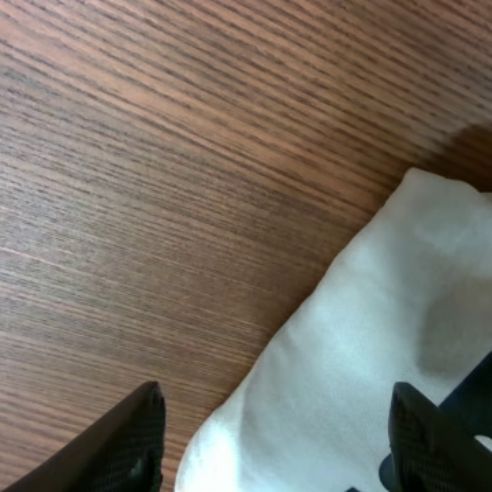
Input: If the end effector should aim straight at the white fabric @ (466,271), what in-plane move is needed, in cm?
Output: The move is 4.8 centimeters to the right and 1.7 centimeters up.
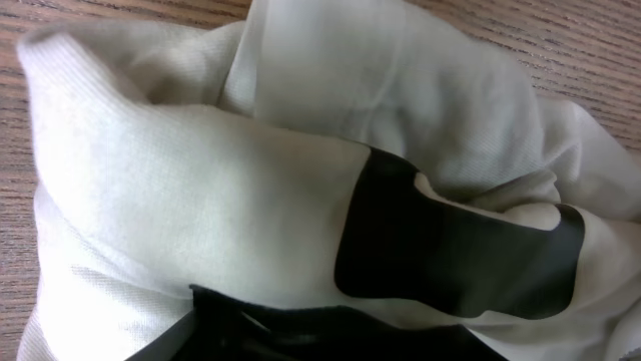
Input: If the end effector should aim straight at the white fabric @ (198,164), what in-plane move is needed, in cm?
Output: The move is 1.7 centimeters to the left and 5.3 centimeters up.
